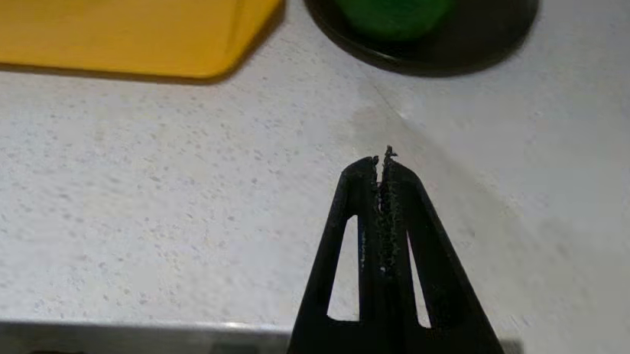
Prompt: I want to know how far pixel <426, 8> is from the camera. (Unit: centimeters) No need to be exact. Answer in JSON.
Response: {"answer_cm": 34}

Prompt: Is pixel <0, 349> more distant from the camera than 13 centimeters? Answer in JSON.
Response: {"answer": true}

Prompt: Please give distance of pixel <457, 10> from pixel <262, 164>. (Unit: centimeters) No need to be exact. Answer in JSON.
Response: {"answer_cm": 21}

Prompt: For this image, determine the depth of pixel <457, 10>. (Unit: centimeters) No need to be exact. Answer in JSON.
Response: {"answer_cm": 40}

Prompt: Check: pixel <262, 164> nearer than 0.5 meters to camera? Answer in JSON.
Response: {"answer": true}

